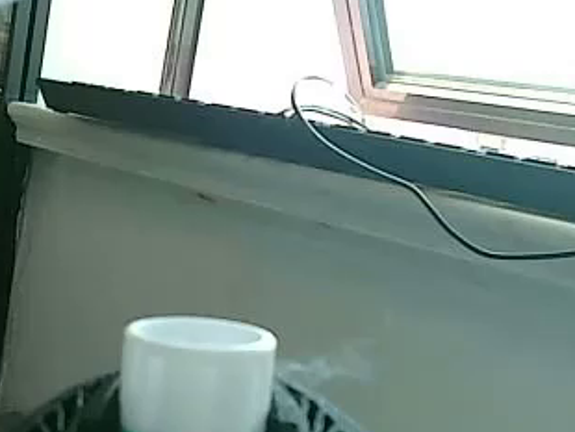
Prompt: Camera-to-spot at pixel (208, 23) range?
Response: Roughly 32.6 inches

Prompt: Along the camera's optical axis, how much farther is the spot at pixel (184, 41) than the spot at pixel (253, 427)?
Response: Roughly 27.3 inches

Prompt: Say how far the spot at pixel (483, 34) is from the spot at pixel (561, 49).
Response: Roughly 3.3 inches

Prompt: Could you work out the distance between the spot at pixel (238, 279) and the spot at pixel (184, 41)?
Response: Roughly 13.6 inches

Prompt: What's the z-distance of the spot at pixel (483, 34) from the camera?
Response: Roughly 35.9 inches

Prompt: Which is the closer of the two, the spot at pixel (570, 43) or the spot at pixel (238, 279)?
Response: The spot at pixel (238, 279)

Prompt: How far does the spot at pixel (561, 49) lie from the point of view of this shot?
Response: Roughly 34.2 inches

